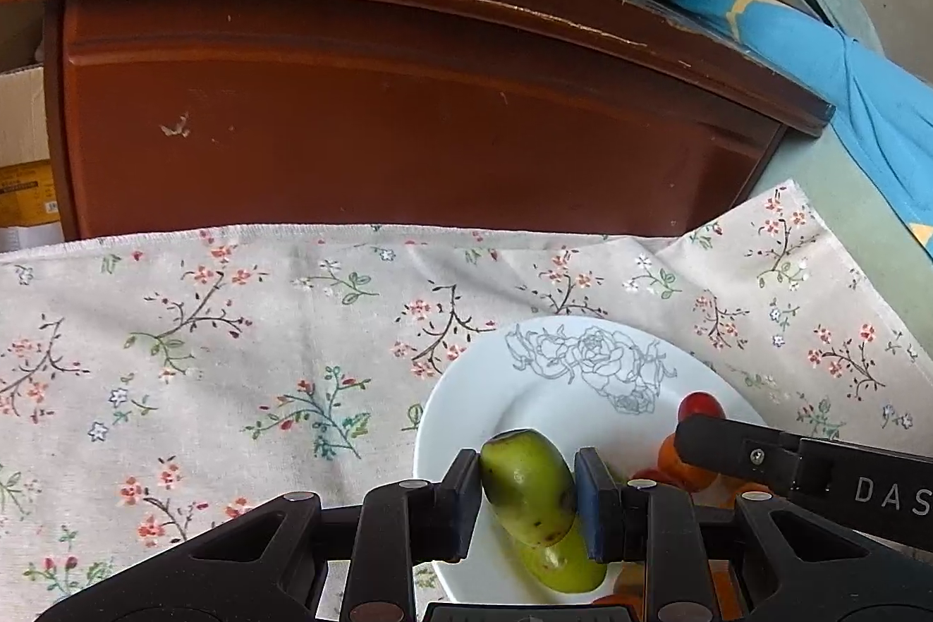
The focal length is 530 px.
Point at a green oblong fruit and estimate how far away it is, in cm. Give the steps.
Position in the image: (527, 486)
Endpoints: (491, 506), (567, 468)
Apparent size = √((567 - 491)² + (506 - 468)²) = 85 px
Actual size ≈ 2.4 cm
Depth = focal length × actual size / apparent size = 530 × 2.4 / 85 = 15.0 cm
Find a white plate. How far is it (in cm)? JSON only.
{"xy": [489, 383], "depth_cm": 22.9}
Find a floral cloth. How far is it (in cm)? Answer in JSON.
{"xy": [178, 356], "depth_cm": 18.7}
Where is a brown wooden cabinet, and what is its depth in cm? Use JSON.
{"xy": [389, 129], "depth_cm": 23.3}
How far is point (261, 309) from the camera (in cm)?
21.9
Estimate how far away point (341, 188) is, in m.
0.25
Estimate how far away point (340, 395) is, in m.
0.21
